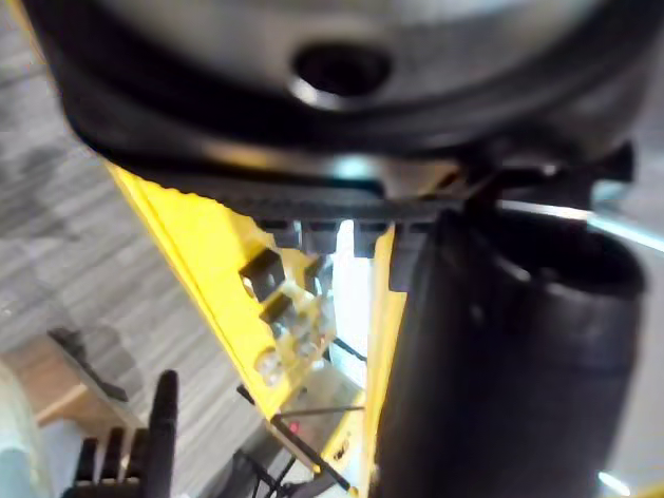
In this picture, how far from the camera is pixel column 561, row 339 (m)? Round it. 0.04 m
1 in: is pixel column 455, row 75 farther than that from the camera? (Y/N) Y
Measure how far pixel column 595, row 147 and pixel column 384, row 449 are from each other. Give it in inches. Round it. 3 in
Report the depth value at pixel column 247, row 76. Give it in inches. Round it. 2 in
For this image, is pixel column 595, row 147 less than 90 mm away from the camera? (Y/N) Y
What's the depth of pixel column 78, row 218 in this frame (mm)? 791 mm
